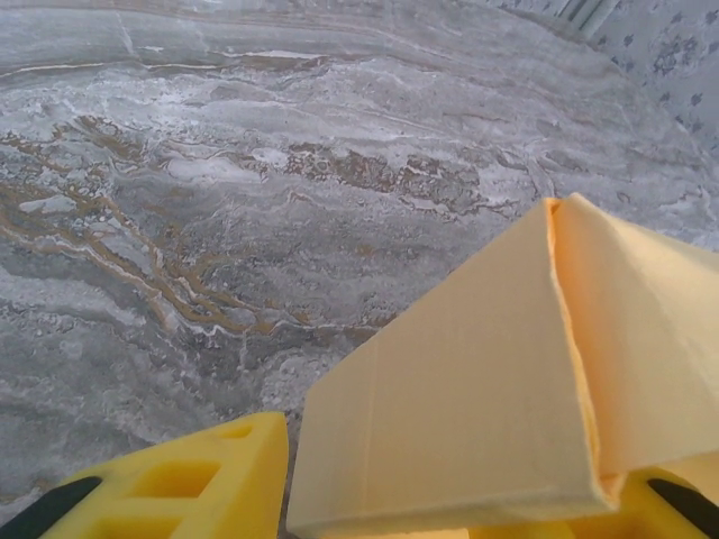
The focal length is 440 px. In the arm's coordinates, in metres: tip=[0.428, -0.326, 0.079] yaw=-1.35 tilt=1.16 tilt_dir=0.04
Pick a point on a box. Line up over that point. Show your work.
Box: at (473, 382)
Where the gripper would land: (371, 435)
Offset right in the picture ≈ 0.001 m
Offset up in the picture ≈ -0.004 m
Picture right, in the arm's axes = (cos(yaw), sin(yaw)) = (cos(-1.35), sin(-1.35)) = (0.219, -0.976)
Picture up, in the arm's axes = (-sin(yaw), cos(yaw)) = (0.976, 0.219)
Move = offset right · picture right + offset up · picture up = 0.001 · (0.219, -0.976) + (-0.004) · (0.976, 0.219) = (-0.004, -0.002) m
New position = tip + move = (0.428, -0.326) + (-0.004, -0.002) = (0.424, -0.328) m
Length of the move = √((-0.004)² + (-0.002)²) = 0.004 m
Lined up to begin with (within 0.02 m)? 0.004 < 0.02, so yes
